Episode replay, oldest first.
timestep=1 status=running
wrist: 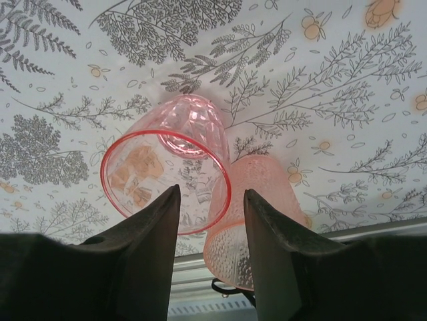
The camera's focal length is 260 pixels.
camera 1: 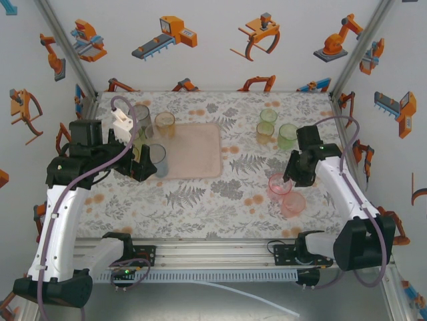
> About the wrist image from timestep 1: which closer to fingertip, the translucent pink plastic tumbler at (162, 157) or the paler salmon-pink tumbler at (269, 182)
The paler salmon-pink tumbler.
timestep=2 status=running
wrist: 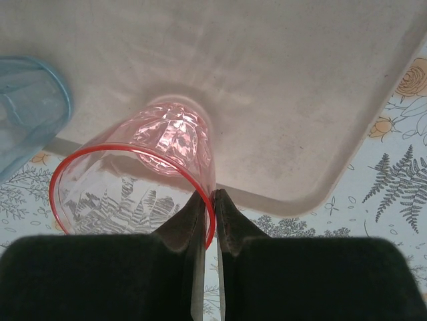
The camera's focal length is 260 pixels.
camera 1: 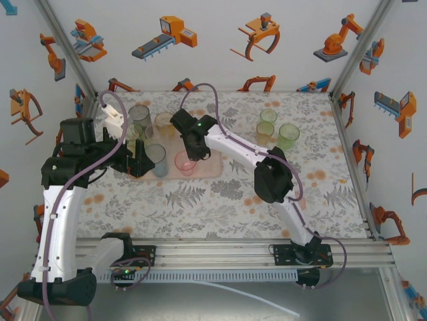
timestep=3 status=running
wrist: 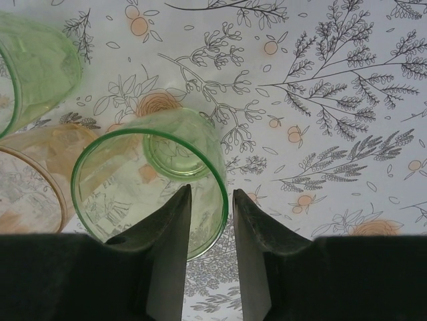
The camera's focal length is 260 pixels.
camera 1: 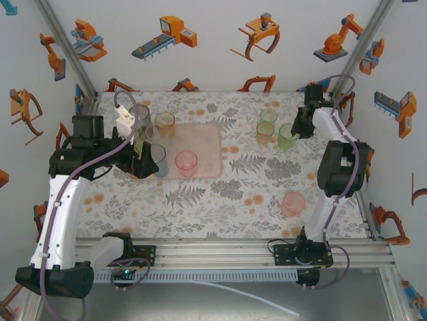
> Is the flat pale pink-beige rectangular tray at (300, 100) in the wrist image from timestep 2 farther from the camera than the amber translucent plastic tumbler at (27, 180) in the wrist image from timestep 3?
No.
